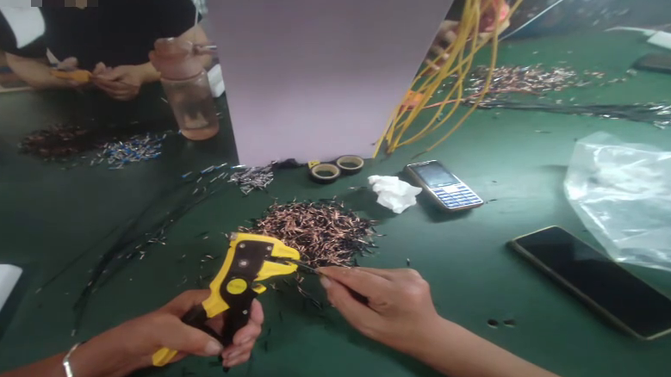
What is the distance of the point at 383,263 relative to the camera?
38.0cm

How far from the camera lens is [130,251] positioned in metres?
0.319

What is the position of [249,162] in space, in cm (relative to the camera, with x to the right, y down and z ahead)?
(-14.8, -6.2, 47.8)

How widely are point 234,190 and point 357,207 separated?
20.0cm

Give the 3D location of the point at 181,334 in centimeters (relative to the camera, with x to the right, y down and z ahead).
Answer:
(-11.3, 14.8, 16.3)

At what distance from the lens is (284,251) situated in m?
0.236

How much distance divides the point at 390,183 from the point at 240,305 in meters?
0.333

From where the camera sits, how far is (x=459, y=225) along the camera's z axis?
458 millimetres

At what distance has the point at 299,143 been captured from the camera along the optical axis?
48.0 cm

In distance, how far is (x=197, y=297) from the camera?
207mm

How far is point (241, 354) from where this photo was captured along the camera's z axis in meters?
0.193

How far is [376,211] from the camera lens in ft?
1.470

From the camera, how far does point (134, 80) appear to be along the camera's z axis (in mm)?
570

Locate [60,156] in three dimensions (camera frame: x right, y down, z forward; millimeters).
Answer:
(-547, -102, 452)

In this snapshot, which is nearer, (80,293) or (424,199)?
(80,293)

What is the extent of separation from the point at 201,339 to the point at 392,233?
31.8 cm

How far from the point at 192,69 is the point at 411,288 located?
500mm

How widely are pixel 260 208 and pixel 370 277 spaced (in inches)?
9.79

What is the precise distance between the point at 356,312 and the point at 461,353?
0.283ft
